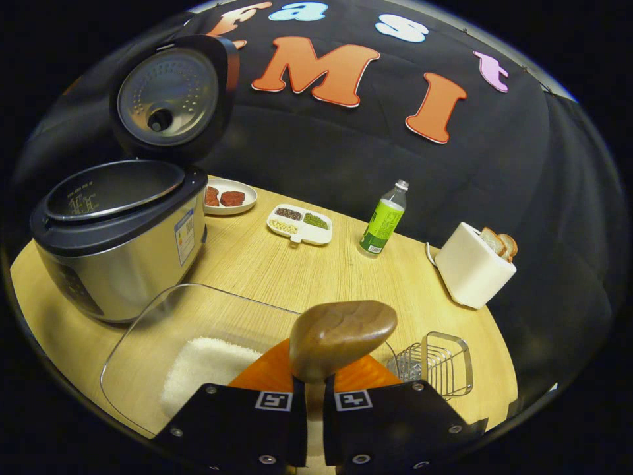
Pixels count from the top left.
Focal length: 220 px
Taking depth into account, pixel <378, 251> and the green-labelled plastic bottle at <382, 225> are 78 millimetres apart.
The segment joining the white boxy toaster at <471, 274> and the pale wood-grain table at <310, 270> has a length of 368 millimetres.
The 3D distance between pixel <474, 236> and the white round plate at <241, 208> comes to 594 millimetres.
